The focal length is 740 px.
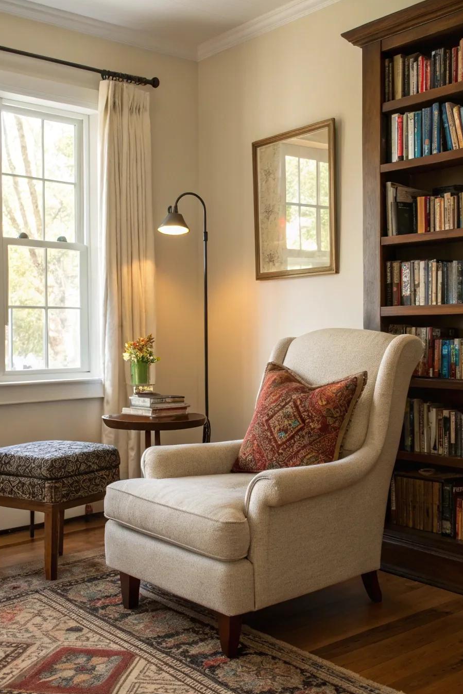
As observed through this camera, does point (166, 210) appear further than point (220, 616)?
Yes

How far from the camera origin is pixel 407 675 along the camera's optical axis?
2.19 m

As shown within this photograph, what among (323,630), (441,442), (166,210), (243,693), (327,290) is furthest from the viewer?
(166,210)

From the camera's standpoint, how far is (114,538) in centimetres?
275

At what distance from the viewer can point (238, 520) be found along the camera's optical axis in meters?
2.26

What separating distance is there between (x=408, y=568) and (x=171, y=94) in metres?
3.07

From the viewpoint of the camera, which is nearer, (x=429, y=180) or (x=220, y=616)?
(x=220, y=616)

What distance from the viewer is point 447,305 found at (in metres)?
3.01

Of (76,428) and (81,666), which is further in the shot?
(76,428)

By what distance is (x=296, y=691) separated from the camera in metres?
2.09

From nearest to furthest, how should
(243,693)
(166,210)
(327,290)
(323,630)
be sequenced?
(243,693)
(323,630)
(327,290)
(166,210)

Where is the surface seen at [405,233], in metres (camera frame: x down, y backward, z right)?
(-0.50, -3.26, 0.76)

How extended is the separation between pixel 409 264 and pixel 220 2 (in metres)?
1.84

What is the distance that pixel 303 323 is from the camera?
3970mm

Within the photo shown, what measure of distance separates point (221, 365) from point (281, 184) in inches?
45.9

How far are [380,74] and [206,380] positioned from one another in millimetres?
1896

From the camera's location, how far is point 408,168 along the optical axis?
3.20 metres

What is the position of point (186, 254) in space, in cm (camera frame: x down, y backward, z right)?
(-58, -465, -28)

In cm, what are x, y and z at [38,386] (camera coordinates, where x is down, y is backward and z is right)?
(21, -400, -104)

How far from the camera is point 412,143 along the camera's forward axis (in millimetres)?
3187

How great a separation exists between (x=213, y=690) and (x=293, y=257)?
2418 millimetres

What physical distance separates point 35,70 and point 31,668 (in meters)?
3.02

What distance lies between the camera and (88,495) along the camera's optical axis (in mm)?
3253
